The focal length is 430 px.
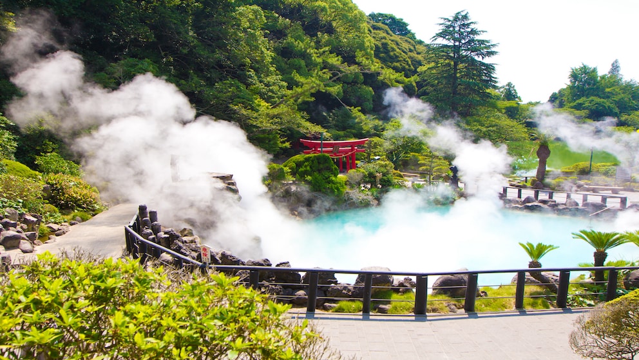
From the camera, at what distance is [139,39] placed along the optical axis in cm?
2083

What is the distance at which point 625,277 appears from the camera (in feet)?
28.1

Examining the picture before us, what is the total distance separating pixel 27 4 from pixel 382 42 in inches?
1297

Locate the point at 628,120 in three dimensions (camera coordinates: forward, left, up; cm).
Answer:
(3909, -2826, 539)

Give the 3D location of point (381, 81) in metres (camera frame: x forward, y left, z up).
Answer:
(37.22, -5.41, 8.56)

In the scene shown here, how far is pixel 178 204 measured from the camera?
12.6m

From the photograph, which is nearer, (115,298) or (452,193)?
(115,298)

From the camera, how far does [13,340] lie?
232 cm

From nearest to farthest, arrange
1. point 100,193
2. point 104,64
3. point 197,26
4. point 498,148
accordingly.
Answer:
point 100,193 → point 104,64 → point 197,26 → point 498,148

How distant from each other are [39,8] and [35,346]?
783 inches

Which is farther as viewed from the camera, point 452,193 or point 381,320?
point 452,193

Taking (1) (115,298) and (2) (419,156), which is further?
(2) (419,156)

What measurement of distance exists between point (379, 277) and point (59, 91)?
1519 cm

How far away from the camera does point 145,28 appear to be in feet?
63.9

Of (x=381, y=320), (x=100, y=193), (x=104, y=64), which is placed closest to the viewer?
(x=381, y=320)

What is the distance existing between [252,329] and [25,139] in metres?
15.8

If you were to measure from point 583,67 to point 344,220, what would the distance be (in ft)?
146

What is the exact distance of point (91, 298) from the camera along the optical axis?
9.56 feet

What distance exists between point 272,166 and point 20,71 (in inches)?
414

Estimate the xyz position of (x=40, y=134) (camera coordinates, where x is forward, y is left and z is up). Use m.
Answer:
(15.03, 9.80, 1.60)

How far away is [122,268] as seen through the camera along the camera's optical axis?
334 centimetres

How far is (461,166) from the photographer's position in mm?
27516

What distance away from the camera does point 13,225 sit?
926 centimetres
